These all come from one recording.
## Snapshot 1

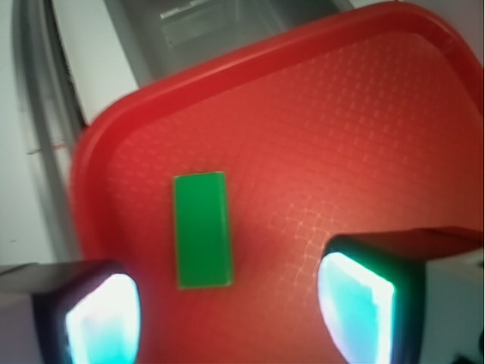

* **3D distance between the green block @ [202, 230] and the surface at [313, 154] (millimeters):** 83
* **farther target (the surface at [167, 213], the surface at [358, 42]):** surface at [358, 42]
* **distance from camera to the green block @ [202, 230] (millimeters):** 134
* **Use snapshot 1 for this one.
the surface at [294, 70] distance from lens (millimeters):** 169
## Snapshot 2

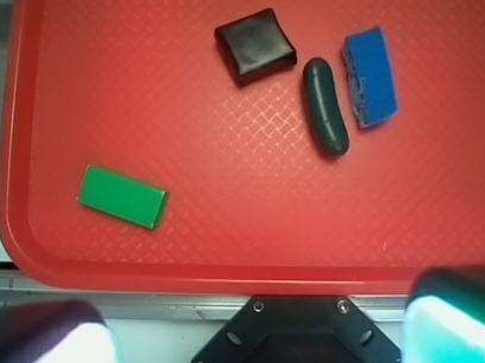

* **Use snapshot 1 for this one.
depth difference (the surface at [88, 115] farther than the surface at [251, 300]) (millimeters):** 30
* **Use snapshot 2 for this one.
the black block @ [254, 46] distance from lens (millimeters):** 278
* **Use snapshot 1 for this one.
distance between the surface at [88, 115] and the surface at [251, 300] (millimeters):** 158
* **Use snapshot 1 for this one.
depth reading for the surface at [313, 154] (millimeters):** 155
